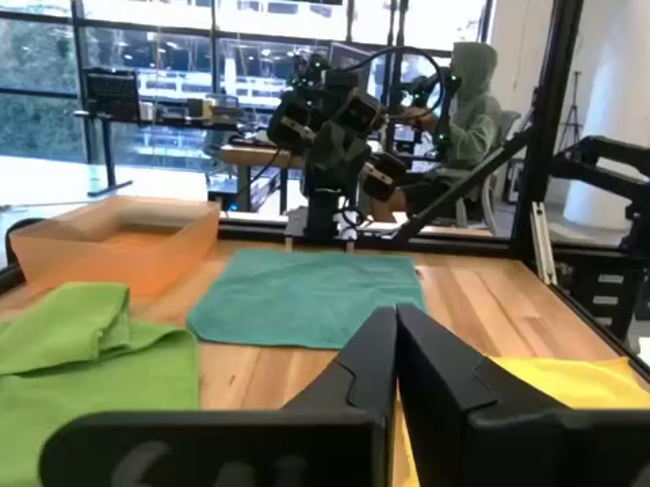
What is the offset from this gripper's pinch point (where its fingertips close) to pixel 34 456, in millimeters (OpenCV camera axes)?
(-216, 127, 201)

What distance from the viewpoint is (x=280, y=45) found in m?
3.656

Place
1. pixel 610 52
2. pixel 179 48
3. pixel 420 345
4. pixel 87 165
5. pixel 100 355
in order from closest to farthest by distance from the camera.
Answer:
1. pixel 420 345
2. pixel 100 355
3. pixel 610 52
4. pixel 179 48
5. pixel 87 165

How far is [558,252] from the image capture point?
31.58 inches

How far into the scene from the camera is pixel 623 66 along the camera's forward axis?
3233 millimetres

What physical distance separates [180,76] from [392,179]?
12.139 feet

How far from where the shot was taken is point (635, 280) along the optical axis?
806 mm

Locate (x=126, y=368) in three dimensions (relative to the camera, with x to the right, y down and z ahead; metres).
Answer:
(-0.181, 0.115, 0.409)

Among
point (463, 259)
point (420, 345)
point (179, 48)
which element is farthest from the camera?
point (179, 48)

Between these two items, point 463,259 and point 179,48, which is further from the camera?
point 179,48

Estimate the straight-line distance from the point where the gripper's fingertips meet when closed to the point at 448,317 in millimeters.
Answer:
457

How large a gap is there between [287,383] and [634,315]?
0.895 metres

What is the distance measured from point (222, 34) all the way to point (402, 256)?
3.562m

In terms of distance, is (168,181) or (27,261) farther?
(168,181)

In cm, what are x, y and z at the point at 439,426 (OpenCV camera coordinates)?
(1.8, 3.0, 6.9)

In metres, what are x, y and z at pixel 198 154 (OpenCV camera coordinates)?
(-1.123, -0.791, 3.992)

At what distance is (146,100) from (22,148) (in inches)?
51.32

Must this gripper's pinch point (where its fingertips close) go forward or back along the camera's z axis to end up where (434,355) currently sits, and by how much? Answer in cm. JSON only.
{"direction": "back", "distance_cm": 3.3}

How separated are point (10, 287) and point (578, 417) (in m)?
0.659

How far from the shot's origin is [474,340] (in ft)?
1.591

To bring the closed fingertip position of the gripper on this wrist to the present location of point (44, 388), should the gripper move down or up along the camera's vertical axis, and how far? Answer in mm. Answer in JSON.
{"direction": "down", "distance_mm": 102}

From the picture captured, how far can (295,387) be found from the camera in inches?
15.51

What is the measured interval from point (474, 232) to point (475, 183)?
0.114m

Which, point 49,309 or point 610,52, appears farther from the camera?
point 610,52

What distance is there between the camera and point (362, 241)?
792 mm

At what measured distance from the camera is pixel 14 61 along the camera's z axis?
393.2 cm

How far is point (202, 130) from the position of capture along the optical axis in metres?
3.561
